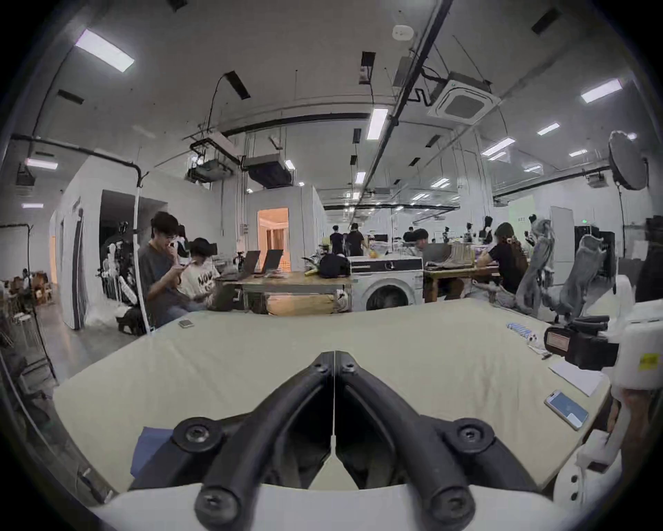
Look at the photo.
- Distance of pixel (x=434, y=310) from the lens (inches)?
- 41.5 inches
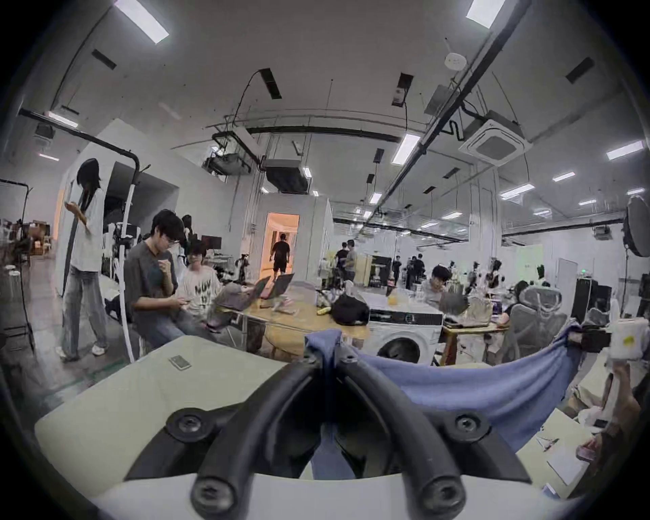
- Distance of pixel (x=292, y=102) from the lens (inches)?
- 161.0 inches
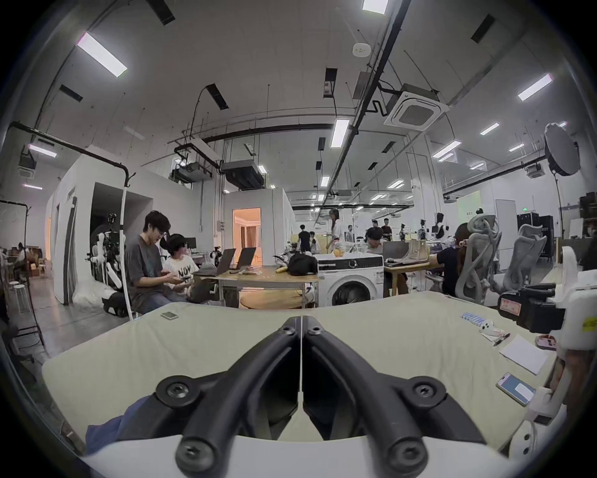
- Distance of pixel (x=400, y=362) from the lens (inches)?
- 17.2 inches
